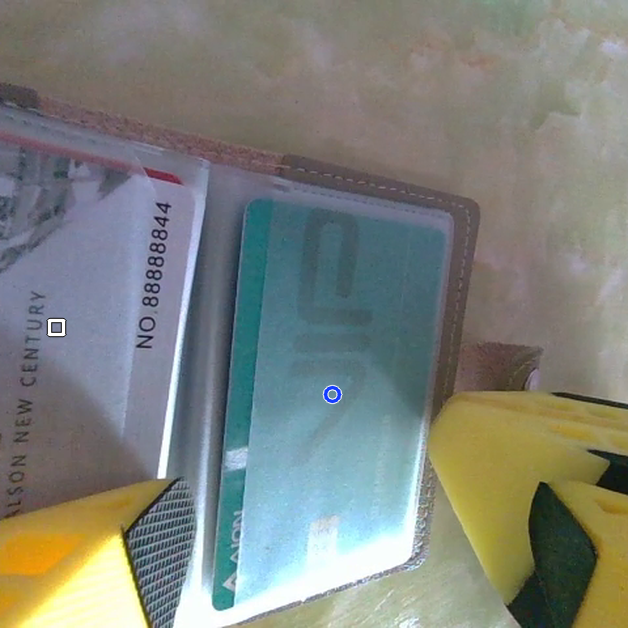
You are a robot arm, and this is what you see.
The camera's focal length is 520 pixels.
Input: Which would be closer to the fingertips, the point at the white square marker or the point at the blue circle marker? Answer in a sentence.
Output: Among the point at the white square marker and the point at the blue circle marker, the end effector's fingertips are closer to the point at the blue circle marker.
